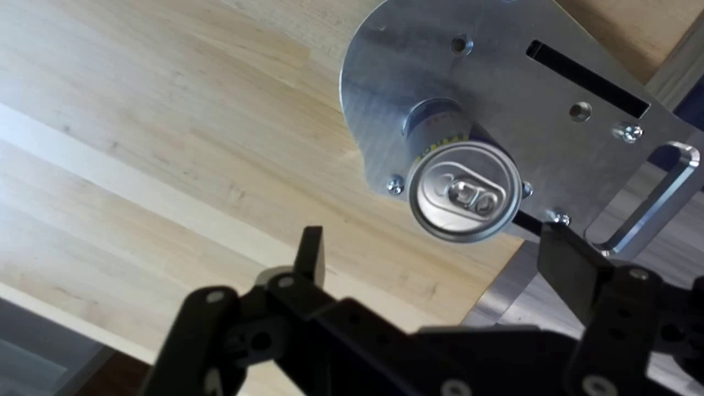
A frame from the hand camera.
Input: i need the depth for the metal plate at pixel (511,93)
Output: 0.298 metres
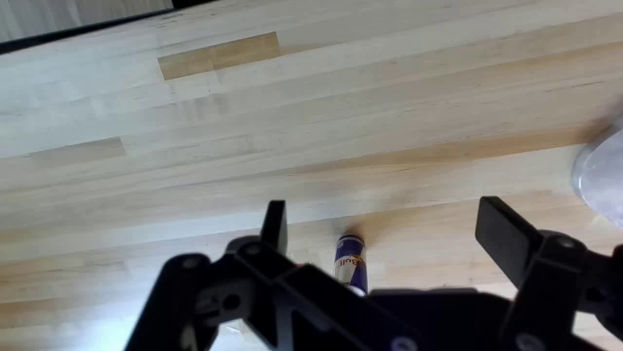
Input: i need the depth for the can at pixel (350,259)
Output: 0.560 metres
